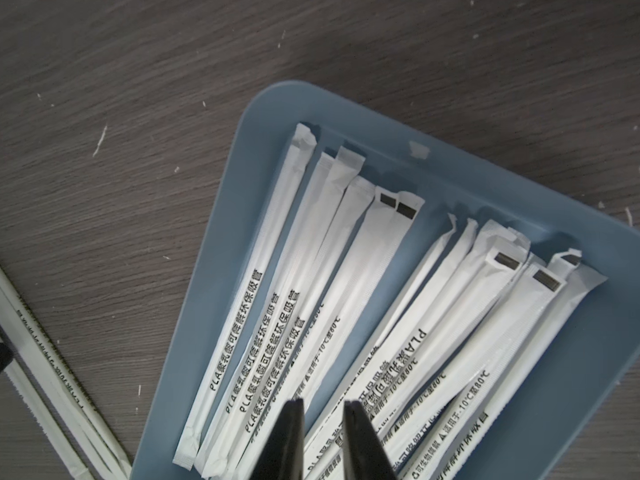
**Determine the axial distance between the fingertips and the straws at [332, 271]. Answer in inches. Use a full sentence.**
Projected onto the approach axis, the distance from the fingertips to the straws at [332, 271] comes to 3 inches.

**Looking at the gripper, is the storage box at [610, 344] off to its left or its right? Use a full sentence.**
Relative to the gripper, the storage box at [610, 344] is on the right.

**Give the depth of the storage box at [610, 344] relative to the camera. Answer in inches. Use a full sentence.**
The storage box at [610, 344] has a depth from the camera of 5 inches.

